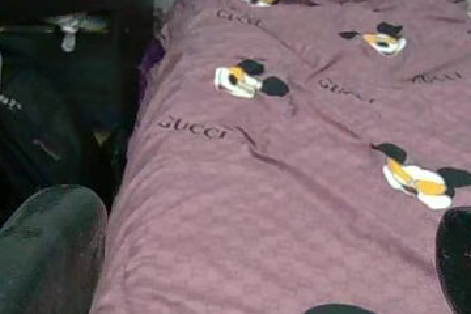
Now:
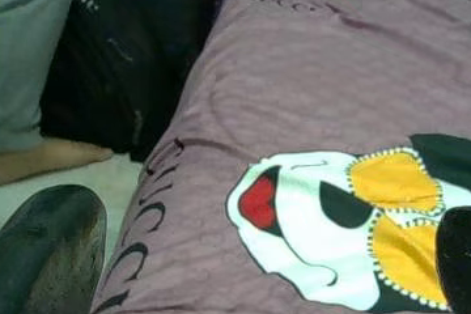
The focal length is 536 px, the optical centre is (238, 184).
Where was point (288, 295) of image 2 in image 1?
out of view
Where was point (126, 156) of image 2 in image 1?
hidden
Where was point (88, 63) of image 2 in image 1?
[14, 165]
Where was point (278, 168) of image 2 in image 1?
out of view
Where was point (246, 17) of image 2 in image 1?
[159, 157]
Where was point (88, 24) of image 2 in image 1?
[11, 128]
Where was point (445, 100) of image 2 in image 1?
[340, 257]
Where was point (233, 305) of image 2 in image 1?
out of view
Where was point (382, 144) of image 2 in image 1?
out of view
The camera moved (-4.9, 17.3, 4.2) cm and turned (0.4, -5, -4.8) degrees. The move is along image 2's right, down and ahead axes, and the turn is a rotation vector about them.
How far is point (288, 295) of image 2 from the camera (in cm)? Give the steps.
Same point in image 1: out of view, so can't triangulate
Depth by eye ≈ 29.3 cm
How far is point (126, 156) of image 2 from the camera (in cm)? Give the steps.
Same point in image 1: hidden, so can't triangulate
Depth by eye ≈ 112.4 cm
